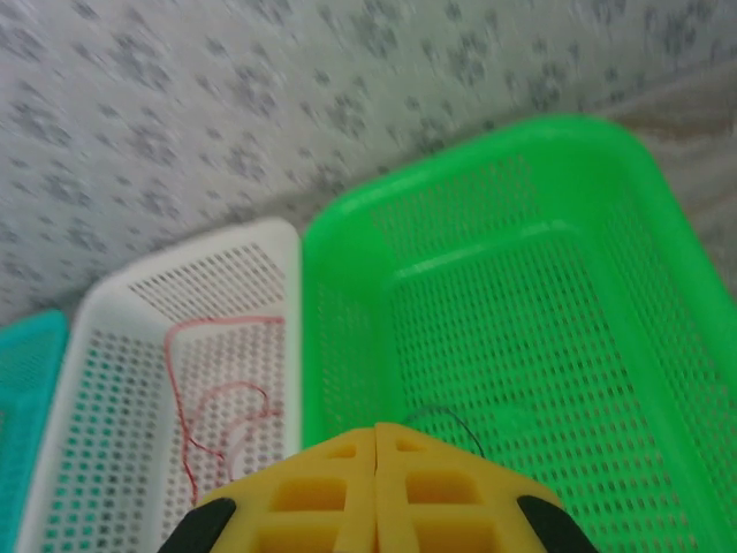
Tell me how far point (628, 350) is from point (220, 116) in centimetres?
38.2

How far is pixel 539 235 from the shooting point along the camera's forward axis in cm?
38.4

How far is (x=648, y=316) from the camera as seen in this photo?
299mm

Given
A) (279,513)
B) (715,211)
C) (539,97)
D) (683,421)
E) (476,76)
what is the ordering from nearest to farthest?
(279,513), (683,421), (715,211), (476,76), (539,97)

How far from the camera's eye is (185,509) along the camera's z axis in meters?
0.421

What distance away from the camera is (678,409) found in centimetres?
28.4

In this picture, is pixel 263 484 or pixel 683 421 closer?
pixel 263 484

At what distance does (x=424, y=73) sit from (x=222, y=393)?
362 millimetres

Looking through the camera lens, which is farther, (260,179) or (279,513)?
(260,179)

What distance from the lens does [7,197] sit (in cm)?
44.9

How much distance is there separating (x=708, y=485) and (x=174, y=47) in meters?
0.466

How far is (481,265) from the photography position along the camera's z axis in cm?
39.7

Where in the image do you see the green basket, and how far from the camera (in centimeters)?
[334, 230], 38.2 centimeters

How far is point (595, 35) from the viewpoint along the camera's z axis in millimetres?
372

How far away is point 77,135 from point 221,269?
17.0 centimetres

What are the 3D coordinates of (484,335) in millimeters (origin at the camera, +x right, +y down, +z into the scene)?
(94, 48, 371)

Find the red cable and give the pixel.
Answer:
(219,323)

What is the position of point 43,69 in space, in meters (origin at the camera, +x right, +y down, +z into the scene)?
(-0.250, -0.159, 0.341)

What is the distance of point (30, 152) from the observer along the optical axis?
15.96 inches
